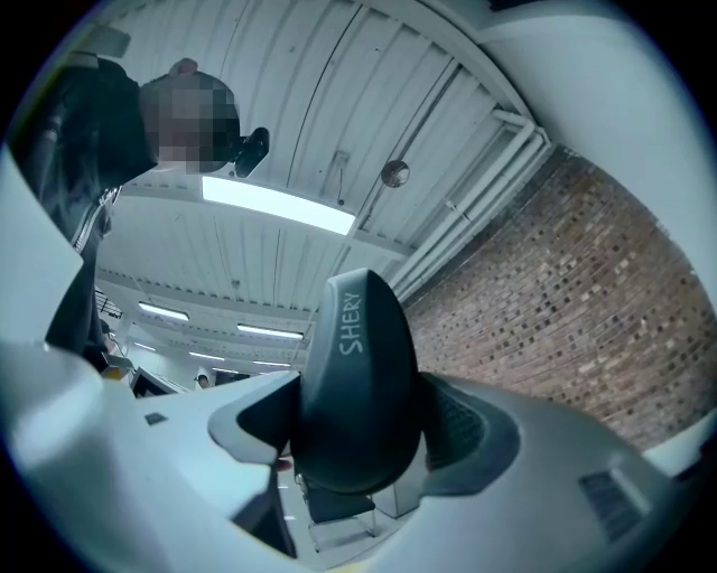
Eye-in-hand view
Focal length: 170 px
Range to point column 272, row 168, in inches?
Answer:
About 44.1 inches
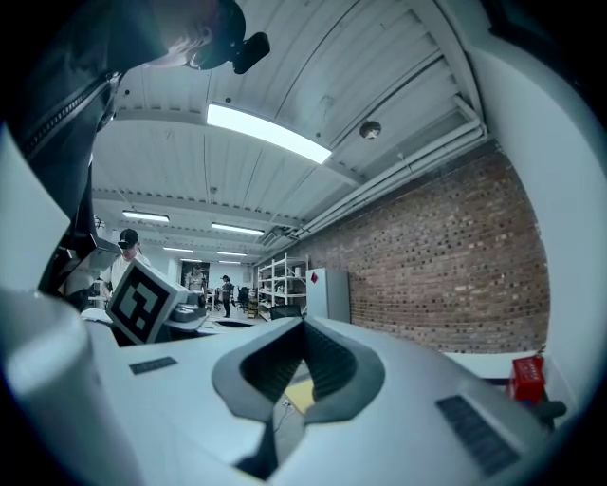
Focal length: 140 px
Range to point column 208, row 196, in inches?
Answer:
About 91.7 inches
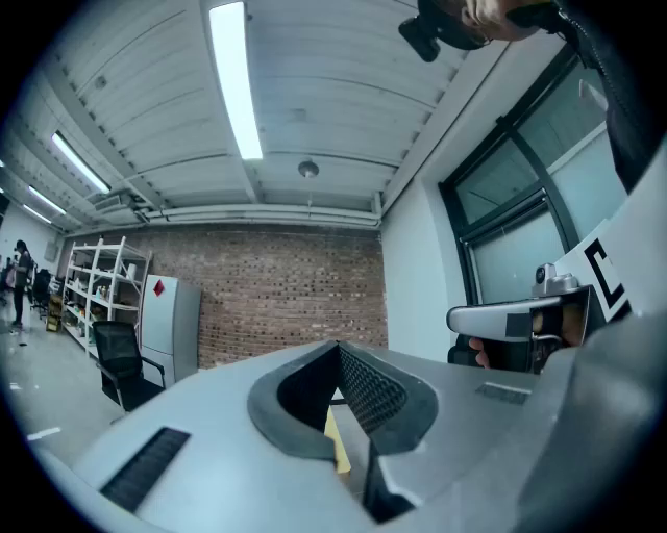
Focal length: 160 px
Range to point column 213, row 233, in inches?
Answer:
About 79.3 inches
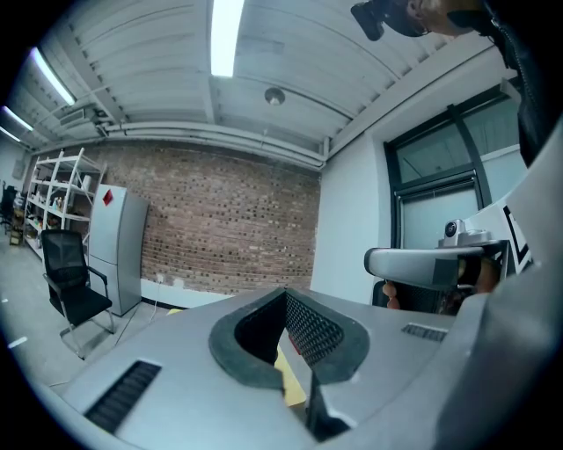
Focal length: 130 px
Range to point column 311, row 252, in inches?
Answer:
About 82.9 inches
